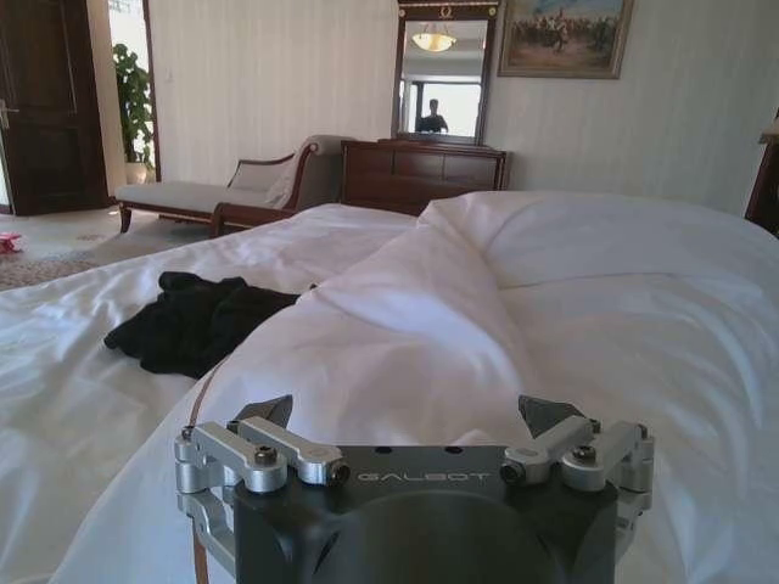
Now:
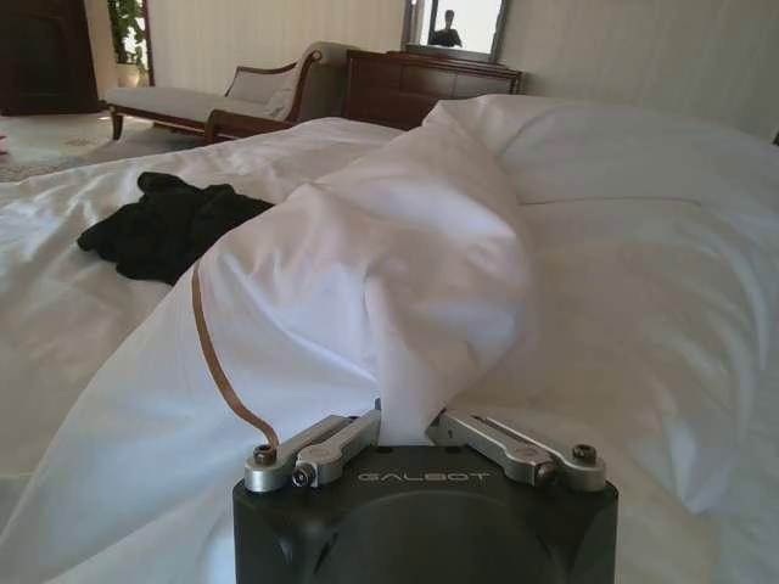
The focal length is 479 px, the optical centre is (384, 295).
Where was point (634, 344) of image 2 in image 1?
[625, 413]
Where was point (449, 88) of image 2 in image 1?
[439, 169]
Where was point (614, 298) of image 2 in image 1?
[602, 370]
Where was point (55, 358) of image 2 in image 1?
[90, 454]
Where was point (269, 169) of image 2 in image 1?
[276, 259]
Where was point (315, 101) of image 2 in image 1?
[313, 187]
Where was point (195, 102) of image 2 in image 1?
[199, 195]
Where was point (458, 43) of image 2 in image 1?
[444, 127]
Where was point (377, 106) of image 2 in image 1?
[372, 189]
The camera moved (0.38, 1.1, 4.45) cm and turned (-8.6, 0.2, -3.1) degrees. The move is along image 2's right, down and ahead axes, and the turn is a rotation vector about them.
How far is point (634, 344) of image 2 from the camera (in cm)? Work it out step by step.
Same point in image 1: (625, 413)
Lens distortion: small
Without the rotation = (625, 413) rotated by (8.6, -0.2, 3.1) degrees = (612, 351)
Parallax in x = 612 - 634 = -22 px
Pixels from centre = 612 - 384 = 228 px
Depth = (focal length * move right - pixels from centre * move ahead) / parallax = (479 * 0.38 - 228 * 4.45) / (-22) = (182.02 - 1014.6) / (-22) = -832.58 / (-22) = 37.8 cm
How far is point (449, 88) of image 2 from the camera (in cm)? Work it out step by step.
Same point in image 1: (439, 169)
Lens distortion: small
Without the rotation = (439, 169) rotated by (8.6, -0.2, 3.1) degrees = (449, 92)
Parallax in y = 92 - 88 = 4 px, too small to triangulate
Depth ≈ 302.0 cm
